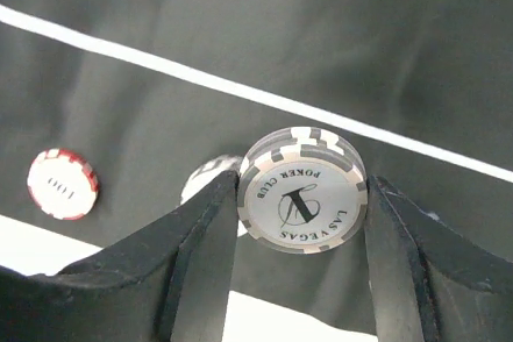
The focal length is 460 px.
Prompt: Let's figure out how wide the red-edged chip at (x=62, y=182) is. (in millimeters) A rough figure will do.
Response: I'd put it at 41 millimeters.

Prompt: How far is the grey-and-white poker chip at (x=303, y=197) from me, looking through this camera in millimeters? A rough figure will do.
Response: Close to 139 millimeters.

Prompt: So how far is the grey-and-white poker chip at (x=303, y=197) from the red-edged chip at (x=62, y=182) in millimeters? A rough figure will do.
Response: Around 188 millimeters, point to point.

